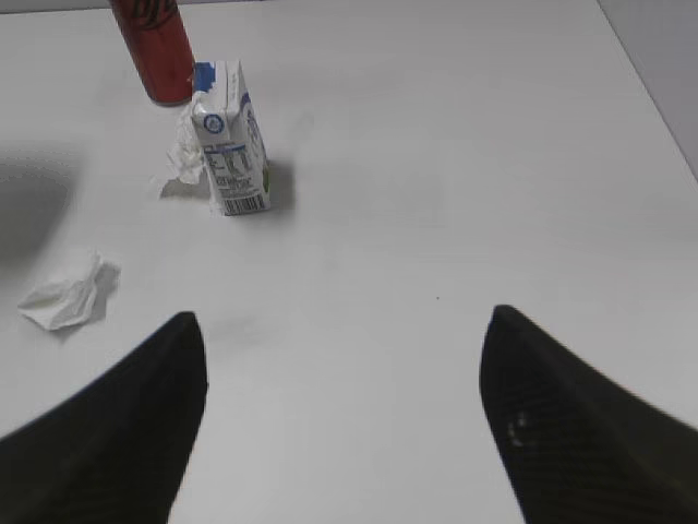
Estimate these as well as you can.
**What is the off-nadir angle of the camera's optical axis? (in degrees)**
35°.

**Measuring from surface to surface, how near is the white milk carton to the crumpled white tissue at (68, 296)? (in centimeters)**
9.2 cm.

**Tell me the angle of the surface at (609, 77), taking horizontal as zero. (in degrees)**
0°.

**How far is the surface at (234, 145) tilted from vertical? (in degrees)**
6°.

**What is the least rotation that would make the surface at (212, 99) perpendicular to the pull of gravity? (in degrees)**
6°.

